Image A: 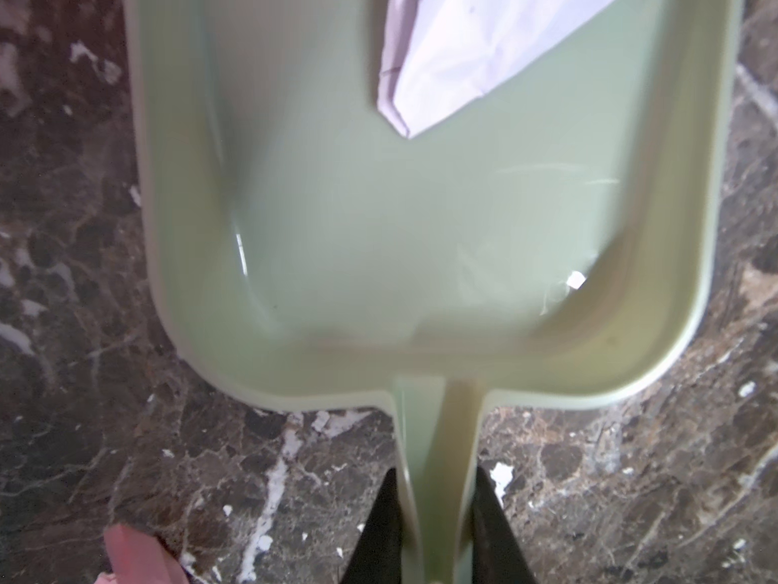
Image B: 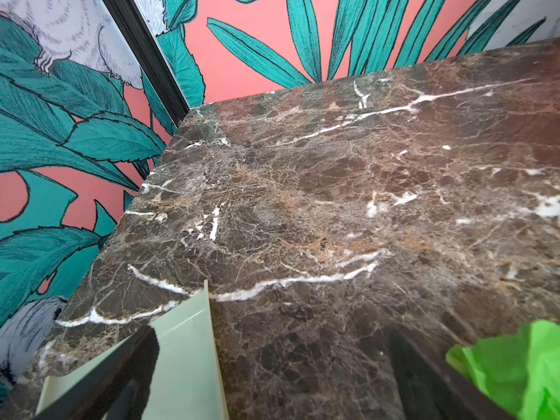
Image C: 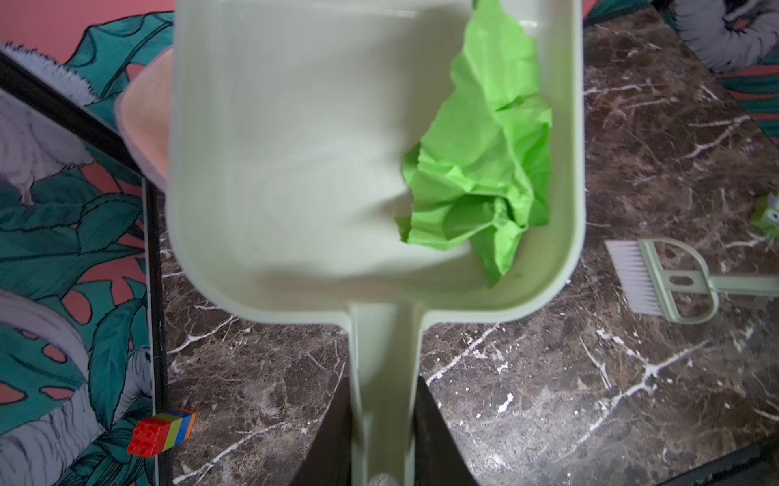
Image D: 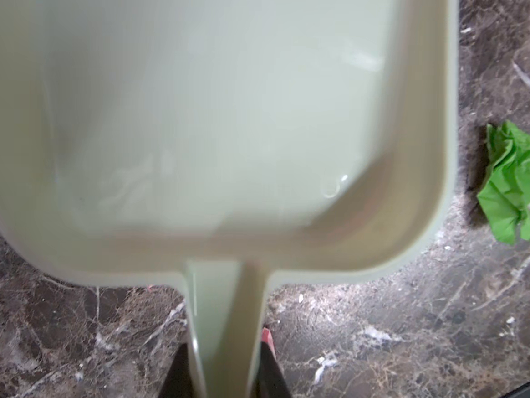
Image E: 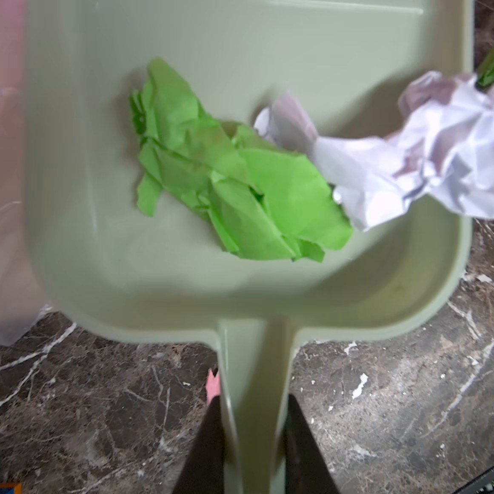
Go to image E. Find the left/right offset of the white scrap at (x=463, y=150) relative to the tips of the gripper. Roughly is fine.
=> 55 millimeters to the right
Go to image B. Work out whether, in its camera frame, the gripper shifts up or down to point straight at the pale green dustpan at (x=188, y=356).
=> down
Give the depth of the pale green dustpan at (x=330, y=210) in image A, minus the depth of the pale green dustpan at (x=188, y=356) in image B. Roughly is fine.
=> -69 millimeters
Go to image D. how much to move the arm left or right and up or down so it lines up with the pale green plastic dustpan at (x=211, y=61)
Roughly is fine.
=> 2 millimeters to the left and 77 millimeters up
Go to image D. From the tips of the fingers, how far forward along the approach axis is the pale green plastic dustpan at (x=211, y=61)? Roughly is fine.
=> about 34 millimeters
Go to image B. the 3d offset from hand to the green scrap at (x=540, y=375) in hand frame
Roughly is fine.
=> 114 millimeters to the right, 17 millimeters down and 5 millimeters back
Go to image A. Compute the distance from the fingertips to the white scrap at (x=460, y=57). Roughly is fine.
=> about 107 millimeters
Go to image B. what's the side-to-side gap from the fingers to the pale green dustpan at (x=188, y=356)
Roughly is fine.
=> 56 millimeters to the left
